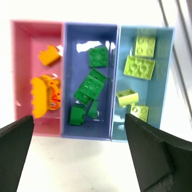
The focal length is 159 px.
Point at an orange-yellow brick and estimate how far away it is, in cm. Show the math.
Pixel: (49, 55)
Edges: (40, 60), (58, 50)
Span in the image = sqrt((58 - 40)^2 + (60 - 50)^2) = 21 px
Real span: about 3.5 cm
Distance = focal length * real span / span in the image = 159 * 3.5 / 21 = 26.5 cm
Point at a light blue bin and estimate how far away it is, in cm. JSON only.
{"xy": [163, 96], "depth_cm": 22.8}
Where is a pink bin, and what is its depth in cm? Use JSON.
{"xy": [21, 68], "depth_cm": 24.9}
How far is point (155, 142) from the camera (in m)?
0.085
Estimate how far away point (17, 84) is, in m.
0.238
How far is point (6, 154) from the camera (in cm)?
9.7
